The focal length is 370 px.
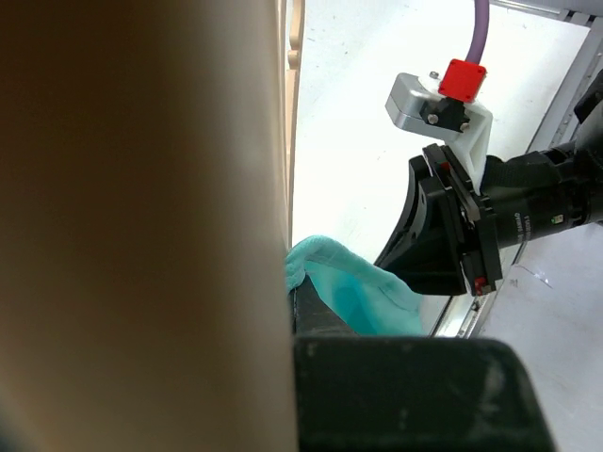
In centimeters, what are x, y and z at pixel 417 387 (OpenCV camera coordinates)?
(1.1, 1.4, 3.1)

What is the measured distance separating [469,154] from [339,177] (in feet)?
0.90

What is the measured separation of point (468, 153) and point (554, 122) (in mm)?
364

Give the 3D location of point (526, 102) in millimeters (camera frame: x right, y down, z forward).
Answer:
(313, -172, 494)

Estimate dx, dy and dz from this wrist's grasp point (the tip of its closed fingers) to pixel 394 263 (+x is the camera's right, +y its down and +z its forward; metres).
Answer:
(0.082, 0.009, 0.135)

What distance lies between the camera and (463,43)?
55.3 cm

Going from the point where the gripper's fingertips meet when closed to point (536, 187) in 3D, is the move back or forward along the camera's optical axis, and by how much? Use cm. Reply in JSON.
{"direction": "forward", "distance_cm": 8.1}

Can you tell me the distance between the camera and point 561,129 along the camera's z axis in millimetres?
471

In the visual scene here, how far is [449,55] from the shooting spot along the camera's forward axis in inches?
21.57

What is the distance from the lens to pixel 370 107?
0.53m

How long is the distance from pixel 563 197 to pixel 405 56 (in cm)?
40.9

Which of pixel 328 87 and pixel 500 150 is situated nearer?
pixel 500 150

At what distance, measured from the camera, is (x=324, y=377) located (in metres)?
0.03

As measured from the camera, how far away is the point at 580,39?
52.6cm

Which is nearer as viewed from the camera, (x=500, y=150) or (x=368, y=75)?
(x=500, y=150)

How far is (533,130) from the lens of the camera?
0.47 meters

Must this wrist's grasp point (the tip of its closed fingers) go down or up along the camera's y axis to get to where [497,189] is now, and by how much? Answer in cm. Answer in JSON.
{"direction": "up", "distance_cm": 4.2}

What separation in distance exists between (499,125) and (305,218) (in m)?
0.29

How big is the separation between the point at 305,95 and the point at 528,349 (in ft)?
1.42

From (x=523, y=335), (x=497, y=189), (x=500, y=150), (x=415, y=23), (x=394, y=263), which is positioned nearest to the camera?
(x=497, y=189)

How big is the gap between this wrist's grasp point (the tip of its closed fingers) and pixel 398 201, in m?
0.34

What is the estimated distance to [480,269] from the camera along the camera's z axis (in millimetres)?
256

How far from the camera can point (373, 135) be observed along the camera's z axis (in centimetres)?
50.8

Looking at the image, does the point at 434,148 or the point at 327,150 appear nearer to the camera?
the point at 434,148

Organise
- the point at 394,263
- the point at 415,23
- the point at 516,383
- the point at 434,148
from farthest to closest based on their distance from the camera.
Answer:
the point at 415,23 → the point at 394,263 → the point at 434,148 → the point at 516,383

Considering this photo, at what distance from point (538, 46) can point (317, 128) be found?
34.5 cm

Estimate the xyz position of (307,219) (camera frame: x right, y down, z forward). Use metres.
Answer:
(0.017, -0.012, 0.468)
